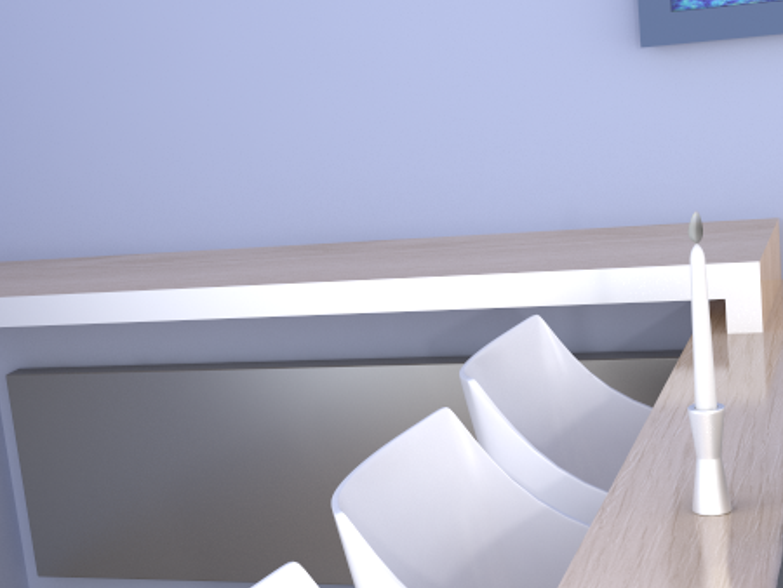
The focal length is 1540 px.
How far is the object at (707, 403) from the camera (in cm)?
174.4
